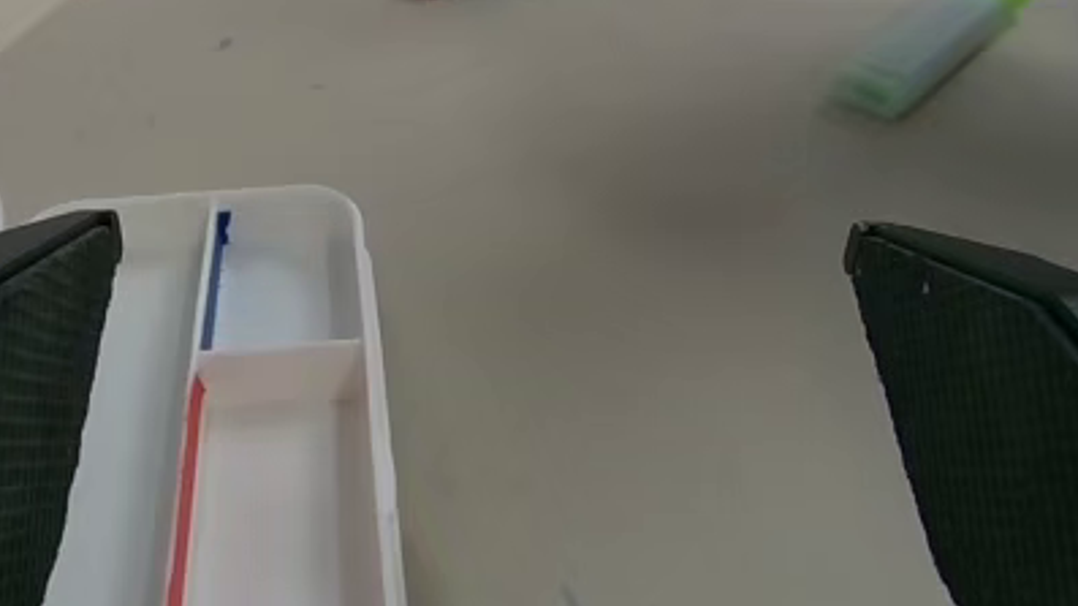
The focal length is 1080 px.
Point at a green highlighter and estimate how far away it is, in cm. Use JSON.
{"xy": [973, 6], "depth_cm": 37.2}
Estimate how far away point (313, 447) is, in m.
0.216
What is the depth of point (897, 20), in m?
0.391
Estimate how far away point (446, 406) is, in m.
0.225
